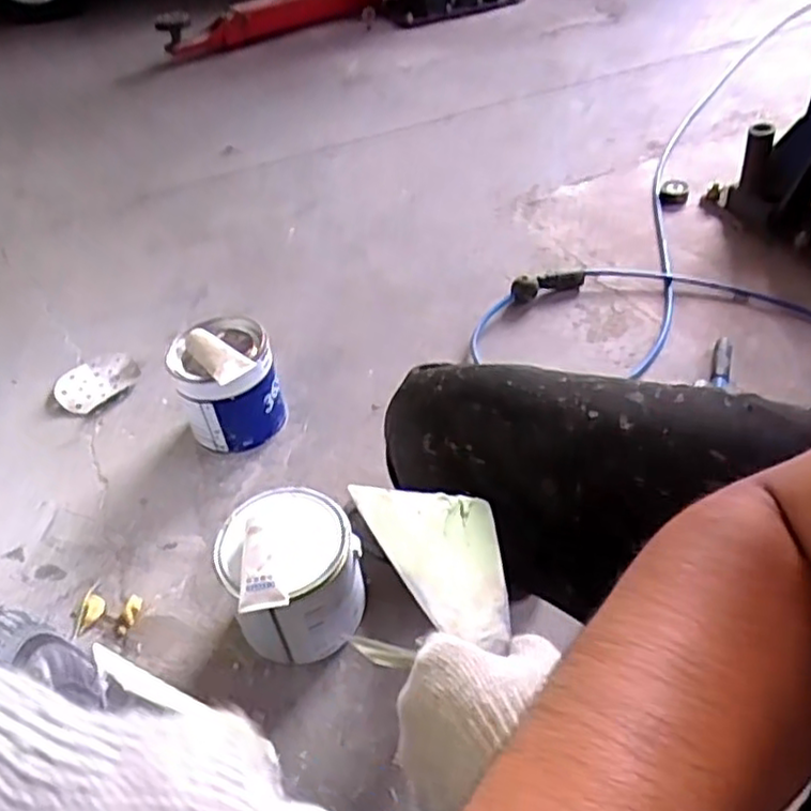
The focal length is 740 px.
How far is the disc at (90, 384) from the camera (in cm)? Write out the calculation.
Edges: (58, 405), (131, 358)
Physical size ≈ 15.1 cm
Size in pixels = √((131 − 58)² + (405 − 358)²) = 87 px
Depth = focal length × physical size ÷ size in pixels = 740 × 15.1 ÷ 87 = 128.4 cm
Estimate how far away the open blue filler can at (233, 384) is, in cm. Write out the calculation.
Edges: (206, 320), (249, 450)
Physical size ≈ 20.8 cm
Size in pixels = √((249 − 206)² + (450 − 320)²) = 137 px
Depth = focal length × physical size ÷ size in pixels = 740 × 20.8 ÷ 137 = 112.4 cm
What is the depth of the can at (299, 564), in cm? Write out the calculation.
Edges: (289, 487), (289, 664)
Physical size ≈ 20.5 cm
Size in pixels = 664 − 487 = 177 px
Depth = focal length × physical size ÷ size in pixels = 740 × 20.5 ÷ 177 = 85.7 cm
